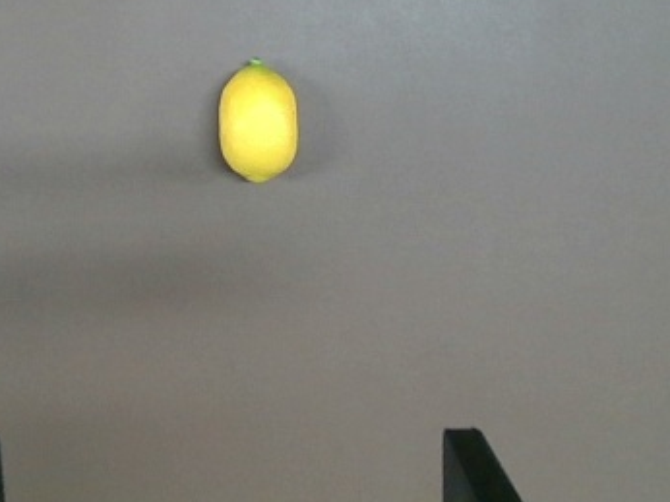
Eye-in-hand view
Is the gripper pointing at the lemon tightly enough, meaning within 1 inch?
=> Nope
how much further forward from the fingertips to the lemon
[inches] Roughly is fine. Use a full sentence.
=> Ignoring sideways offset, the lemon is ahead of the fingertips along the gripper's axis by 15 inches.
